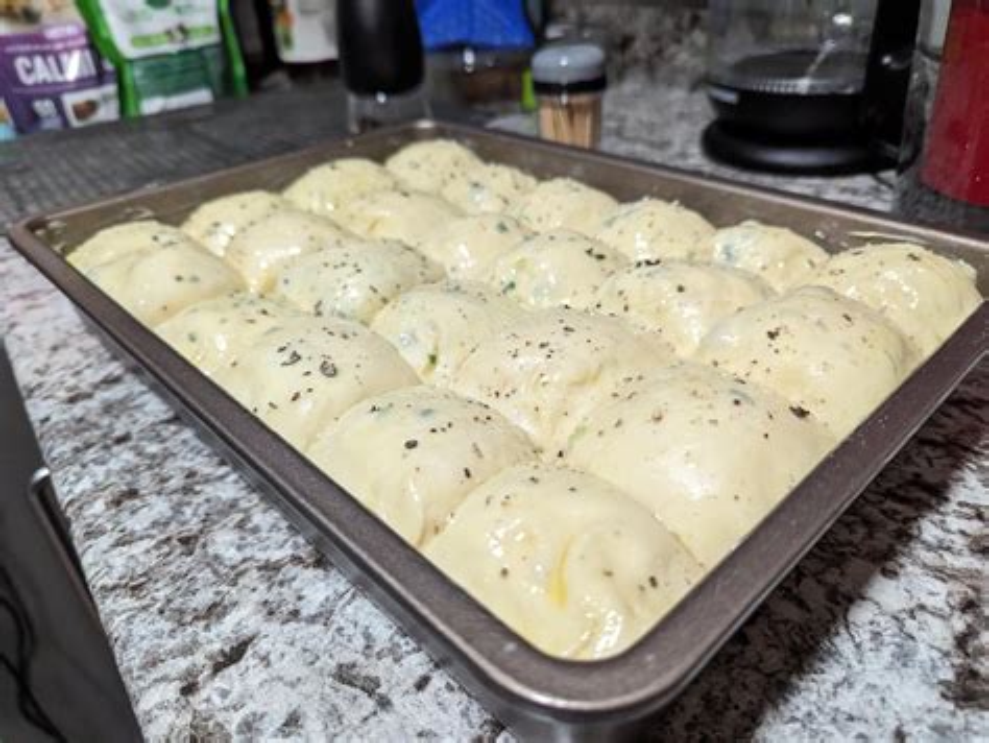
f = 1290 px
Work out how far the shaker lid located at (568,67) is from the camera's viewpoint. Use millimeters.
748 millimeters

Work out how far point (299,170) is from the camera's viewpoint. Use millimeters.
723 millimeters

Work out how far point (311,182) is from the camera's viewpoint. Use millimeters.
705 millimeters

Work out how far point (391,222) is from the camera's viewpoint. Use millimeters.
659 millimeters

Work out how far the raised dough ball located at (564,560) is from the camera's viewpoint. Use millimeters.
392 millimeters

